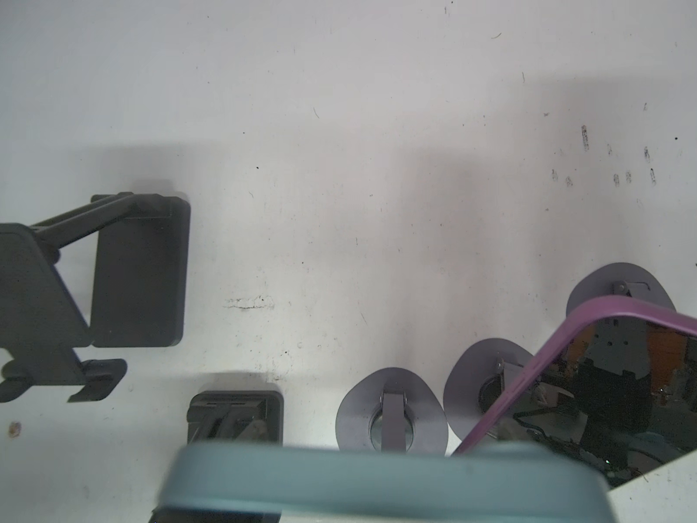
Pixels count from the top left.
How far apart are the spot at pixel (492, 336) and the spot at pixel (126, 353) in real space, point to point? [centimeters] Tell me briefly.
My estimate is 29.6 cm.
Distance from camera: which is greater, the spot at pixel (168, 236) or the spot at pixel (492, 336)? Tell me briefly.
The spot at pixel (168, 236) is farther.
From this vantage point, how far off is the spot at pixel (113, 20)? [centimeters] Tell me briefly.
31.1 cm or so.
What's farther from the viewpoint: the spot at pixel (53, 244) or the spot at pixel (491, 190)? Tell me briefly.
The spot at pixel (491, 190) is farther.
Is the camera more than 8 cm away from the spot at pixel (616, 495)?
Yep.
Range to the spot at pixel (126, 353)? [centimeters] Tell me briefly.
Maybe 25.3 cm.
